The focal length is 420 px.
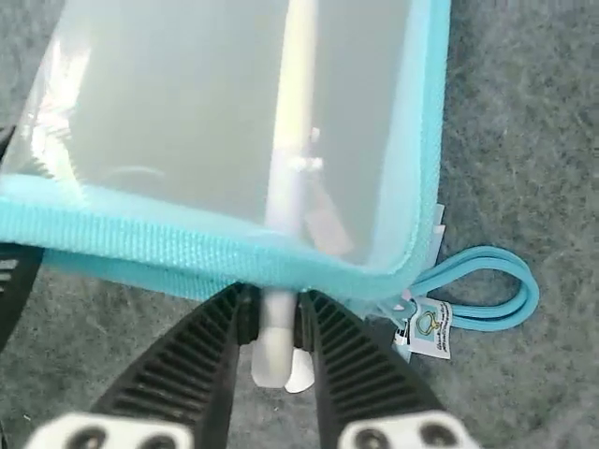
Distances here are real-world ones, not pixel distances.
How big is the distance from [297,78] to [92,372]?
0.632ft

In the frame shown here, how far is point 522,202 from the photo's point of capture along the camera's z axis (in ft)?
0.72

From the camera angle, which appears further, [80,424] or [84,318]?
[84,318]

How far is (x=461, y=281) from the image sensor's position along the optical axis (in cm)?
22.6

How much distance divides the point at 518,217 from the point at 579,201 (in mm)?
33

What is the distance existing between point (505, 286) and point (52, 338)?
245 millimetres

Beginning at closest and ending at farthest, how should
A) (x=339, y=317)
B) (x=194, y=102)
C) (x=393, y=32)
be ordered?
1. (x=339, y=317)
2. (x=194, y=102)
3. (x=393, y=32)

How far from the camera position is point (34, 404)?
235mm

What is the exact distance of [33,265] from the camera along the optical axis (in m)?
0.14

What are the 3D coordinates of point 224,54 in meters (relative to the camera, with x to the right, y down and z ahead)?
(-0.033, -0.067, 0.167)

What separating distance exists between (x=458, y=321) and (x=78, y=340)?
205 millimetres

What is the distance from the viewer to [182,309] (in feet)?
0.74

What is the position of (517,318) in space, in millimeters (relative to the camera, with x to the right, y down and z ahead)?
(112, 50, 227)

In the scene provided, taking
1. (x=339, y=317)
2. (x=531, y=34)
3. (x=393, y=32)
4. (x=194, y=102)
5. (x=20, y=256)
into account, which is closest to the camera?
(x=339, y=317)

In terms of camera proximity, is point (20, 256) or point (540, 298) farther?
point (540, 298)

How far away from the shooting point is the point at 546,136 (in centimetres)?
21.5

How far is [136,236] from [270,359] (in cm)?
5.4

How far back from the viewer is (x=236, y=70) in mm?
166

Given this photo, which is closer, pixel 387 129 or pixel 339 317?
pixel 339 317

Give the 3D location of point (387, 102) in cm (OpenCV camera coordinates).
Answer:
(3.4, -5.2, 17.8)

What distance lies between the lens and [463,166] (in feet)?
0.71

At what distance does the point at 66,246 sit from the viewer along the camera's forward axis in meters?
0.12
